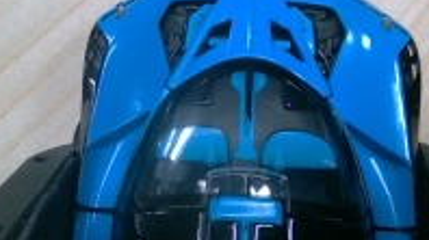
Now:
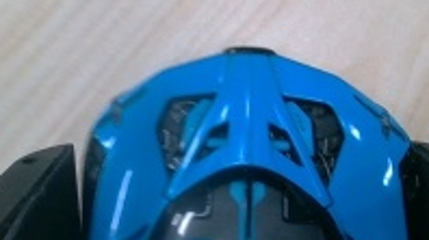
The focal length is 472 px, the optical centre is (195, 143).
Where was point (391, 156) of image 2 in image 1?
moved
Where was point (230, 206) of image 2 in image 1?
moved
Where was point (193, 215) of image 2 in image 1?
moved
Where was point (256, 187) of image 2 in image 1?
moved
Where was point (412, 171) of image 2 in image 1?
on the gripper
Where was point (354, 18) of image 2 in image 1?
out of view
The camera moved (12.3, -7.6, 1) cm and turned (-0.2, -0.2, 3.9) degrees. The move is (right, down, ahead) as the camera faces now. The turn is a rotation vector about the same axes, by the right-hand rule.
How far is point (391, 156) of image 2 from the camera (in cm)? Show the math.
In image 1: it moved, so can't triangulate
Depth by eye ≈ 8.3 cm
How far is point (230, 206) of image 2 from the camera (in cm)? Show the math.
In image 1: it moved, so can't triangulate
Depth by eye ≈ 8.0 cm
